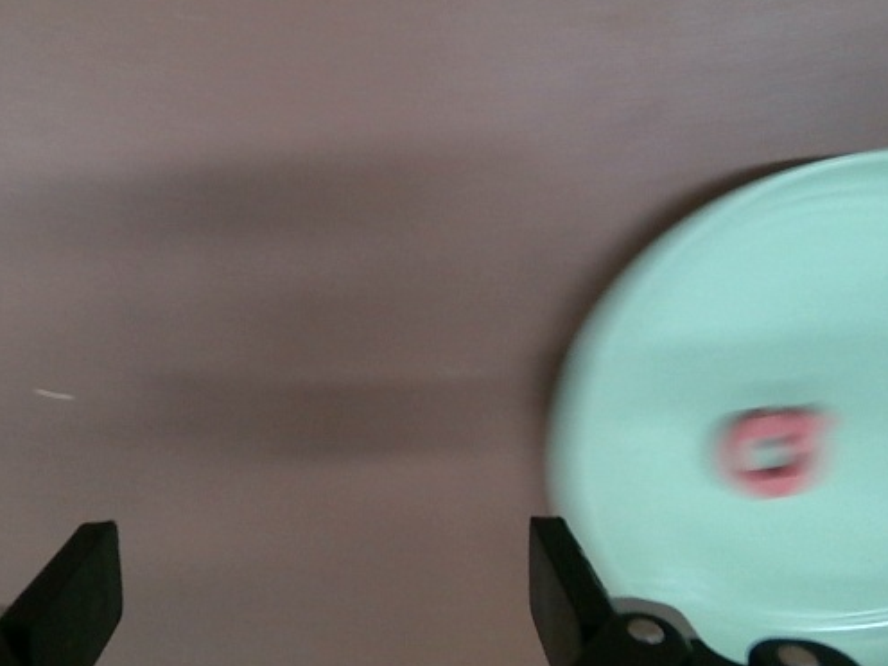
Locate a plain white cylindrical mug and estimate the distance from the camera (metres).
not in this picture

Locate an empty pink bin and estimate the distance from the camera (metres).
empty pink bin not found

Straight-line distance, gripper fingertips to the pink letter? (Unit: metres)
0.174

